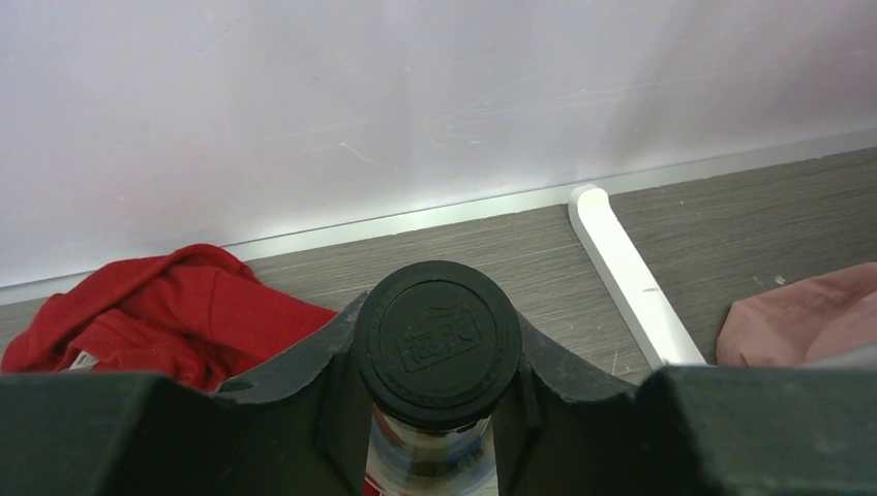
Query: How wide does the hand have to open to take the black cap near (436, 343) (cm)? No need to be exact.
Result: 3 cm.
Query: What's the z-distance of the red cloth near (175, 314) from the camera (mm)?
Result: 301 mm.
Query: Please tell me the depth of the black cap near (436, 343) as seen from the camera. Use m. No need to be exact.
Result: 0.09 m.
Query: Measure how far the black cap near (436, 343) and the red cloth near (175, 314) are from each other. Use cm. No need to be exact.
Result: 27 cm.
